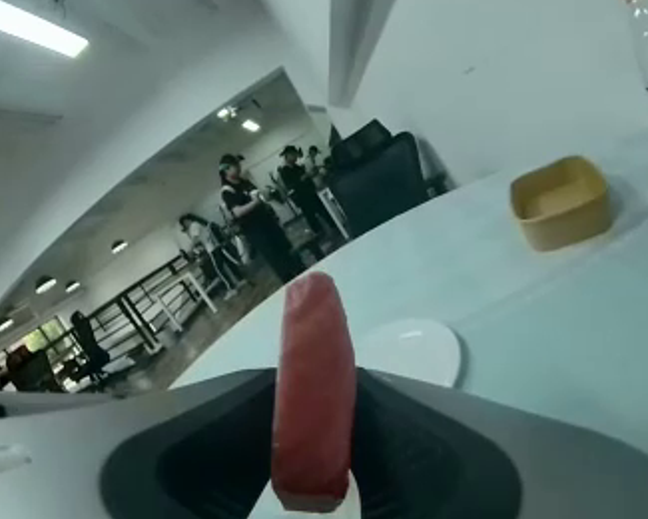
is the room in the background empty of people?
no, there are several people

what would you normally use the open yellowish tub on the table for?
holding or storing small things

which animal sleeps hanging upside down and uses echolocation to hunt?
a bat

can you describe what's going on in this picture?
a gripper is holding a long reddish-pink piece over a pale table, shown at a tilted angle. behind it is a big indoor room with several people standing around, some wearing dark clothes and hats. there are also chairs, desks and ceiling lights in the background.

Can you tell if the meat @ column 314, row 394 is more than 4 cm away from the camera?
Yes.

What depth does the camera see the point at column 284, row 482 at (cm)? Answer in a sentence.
Along the camera's viewing axis, the point at column 284, row 482 is 8 cm out.

